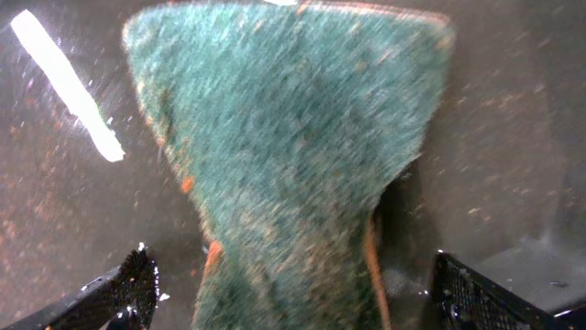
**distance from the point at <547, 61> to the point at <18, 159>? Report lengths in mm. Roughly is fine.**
151

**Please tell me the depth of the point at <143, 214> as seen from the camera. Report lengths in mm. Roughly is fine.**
93

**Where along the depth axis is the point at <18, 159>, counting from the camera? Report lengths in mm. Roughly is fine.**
88

